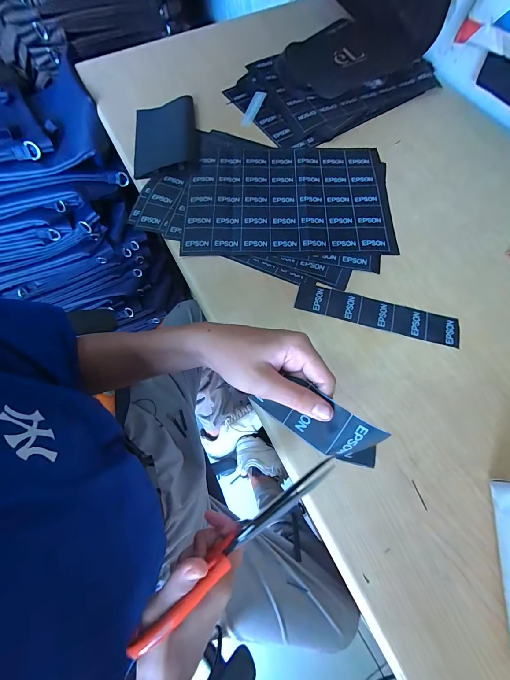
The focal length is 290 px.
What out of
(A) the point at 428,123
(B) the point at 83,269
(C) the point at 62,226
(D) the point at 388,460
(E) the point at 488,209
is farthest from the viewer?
(B) the point at 83,269

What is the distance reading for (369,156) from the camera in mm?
460

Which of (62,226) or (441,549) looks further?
(62,226)

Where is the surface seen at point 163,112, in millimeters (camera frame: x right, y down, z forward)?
(-166, -410, 525)

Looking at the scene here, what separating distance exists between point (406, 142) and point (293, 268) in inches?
12.10

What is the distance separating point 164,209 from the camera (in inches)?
16.93

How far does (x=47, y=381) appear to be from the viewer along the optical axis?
0.262m

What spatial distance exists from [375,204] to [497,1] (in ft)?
0.861

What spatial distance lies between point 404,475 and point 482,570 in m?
0.094

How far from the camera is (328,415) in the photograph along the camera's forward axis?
0.226m

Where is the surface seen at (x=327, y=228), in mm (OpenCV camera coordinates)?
(102, -157, 409)

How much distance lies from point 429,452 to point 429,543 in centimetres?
8.0

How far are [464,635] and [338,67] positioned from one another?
750 millimetres

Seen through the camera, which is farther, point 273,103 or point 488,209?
point 273,103

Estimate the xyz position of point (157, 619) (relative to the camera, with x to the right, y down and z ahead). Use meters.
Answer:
(-0.069, 0.200, 0.208)

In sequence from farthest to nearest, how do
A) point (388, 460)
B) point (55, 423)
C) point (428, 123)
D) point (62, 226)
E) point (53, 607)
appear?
1. point (62, 226)
2. point (428, 123)
3. point (388, 460)
4. point (55, 423)
5. point (53, 607)

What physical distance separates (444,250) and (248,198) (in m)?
0.281

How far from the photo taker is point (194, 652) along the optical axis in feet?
0.744

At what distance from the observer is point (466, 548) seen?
266mm

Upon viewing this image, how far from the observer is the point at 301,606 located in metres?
0.501

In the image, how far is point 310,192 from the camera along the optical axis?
43.5 centimetres

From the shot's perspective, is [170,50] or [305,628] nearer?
[305,628]

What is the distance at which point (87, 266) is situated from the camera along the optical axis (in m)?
0.702
